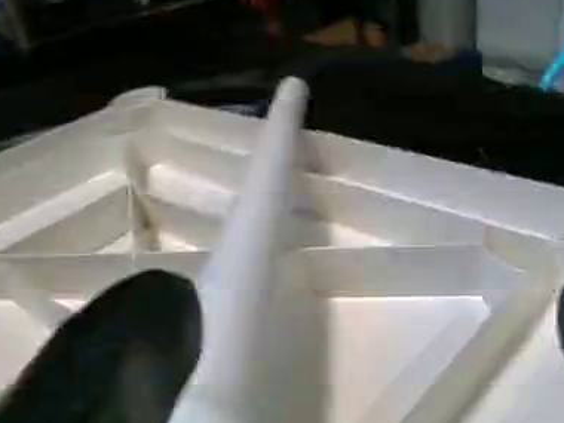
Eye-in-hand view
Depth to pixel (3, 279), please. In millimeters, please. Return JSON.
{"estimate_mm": 398}
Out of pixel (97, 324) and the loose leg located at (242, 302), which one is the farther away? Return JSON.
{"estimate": "loose leg located at (242, 302)"}
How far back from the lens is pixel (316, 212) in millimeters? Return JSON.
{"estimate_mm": 443}
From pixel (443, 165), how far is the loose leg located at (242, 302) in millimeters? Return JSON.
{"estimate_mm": 224}
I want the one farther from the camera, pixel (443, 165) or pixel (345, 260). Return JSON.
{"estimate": "pixel (443, 165)"}
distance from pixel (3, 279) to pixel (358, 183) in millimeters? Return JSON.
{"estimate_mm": 261}
